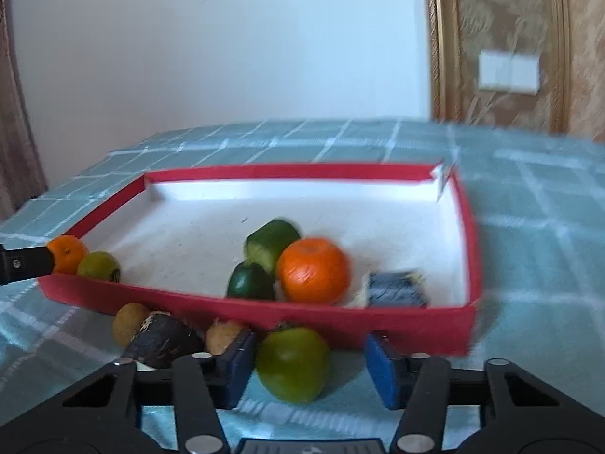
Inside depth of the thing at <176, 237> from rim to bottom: 3.0 centimeters
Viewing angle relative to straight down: 62 degrees
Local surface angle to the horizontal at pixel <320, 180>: 66 degrees
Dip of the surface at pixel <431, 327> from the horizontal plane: 89 degrees
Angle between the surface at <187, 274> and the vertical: 89 degrees
